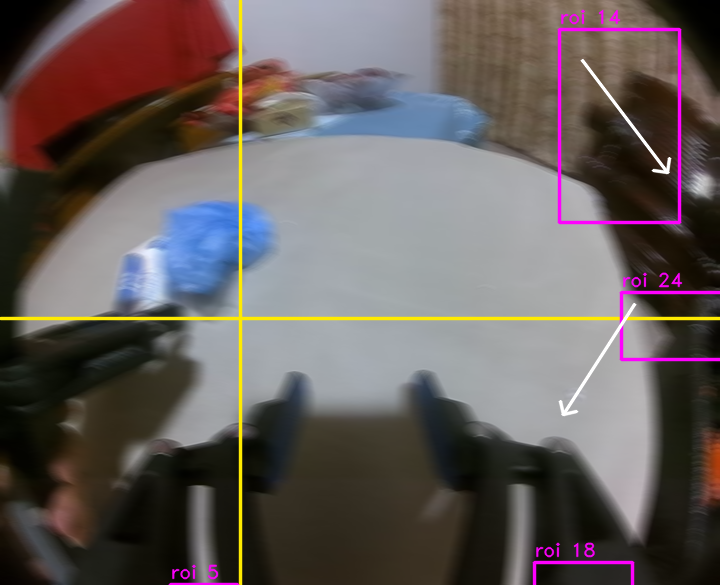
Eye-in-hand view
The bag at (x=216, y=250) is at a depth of 15.6 cm.
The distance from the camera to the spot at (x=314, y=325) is 16.9 cm.
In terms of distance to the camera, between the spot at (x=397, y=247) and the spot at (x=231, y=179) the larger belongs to the spot at (x=231, y=179).
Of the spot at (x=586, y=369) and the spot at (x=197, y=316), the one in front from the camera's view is the spot at (x=586, y=369).
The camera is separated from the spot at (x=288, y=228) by 23.8 cm.
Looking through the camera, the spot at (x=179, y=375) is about 15.3 cm away.
